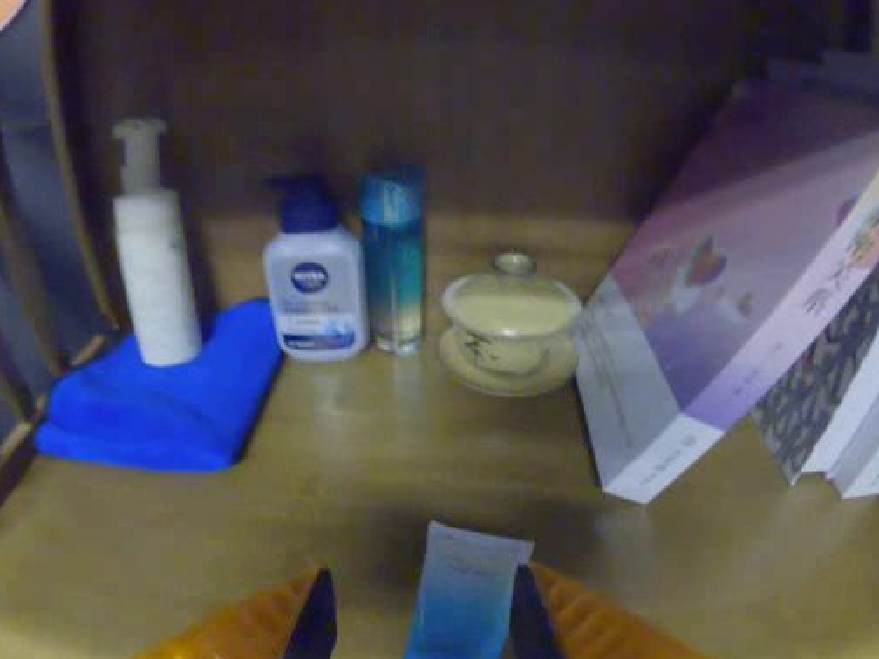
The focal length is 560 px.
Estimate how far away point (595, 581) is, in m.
0.225
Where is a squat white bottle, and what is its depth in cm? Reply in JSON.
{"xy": [313, 272], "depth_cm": 32.5}
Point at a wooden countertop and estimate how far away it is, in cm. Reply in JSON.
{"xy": [356, 487], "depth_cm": 27.6}
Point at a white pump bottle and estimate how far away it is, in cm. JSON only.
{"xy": [152, 243], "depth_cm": 30.8}
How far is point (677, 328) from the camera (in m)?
0.256
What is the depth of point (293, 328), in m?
0.351
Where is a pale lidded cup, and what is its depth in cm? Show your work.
Position in the image: (508, 321)
Edge pixels: (447, 320), (572, 330)
Size in the image = √((572 − 447)² + (330 − 320)²) = 125 px
True size ≈ 7.1 cm
Distance from the camera = focal length × true size ÷ size in the image = 560 × 7.1 ÷ 125 = 31.8 cm
